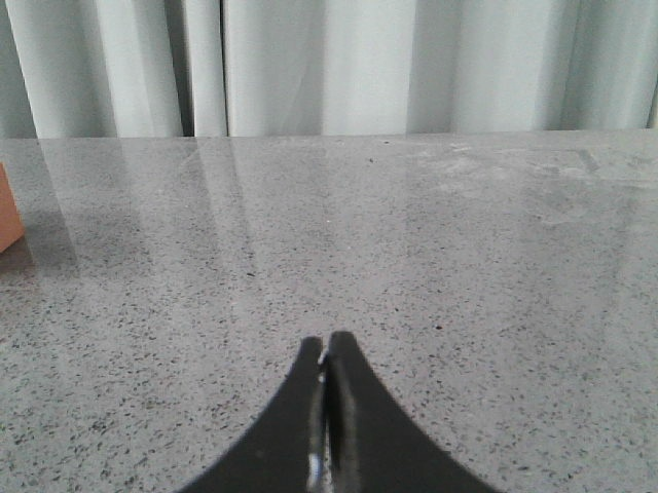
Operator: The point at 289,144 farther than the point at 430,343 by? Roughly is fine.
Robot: approximately 36 cm
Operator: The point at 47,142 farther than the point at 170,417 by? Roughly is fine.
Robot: approximately 43 cm
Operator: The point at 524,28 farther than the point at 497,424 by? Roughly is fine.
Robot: approximately 39 cm
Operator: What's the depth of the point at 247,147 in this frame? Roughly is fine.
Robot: approximately 61 cm
